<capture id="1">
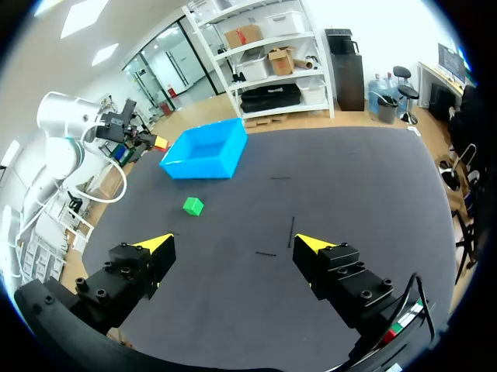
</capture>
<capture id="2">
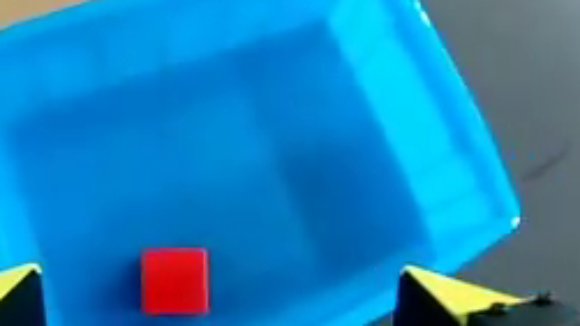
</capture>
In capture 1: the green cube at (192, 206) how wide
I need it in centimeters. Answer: 4.5 centimeters
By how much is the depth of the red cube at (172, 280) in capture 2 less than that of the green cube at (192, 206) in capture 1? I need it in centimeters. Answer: 14.9 centimeters
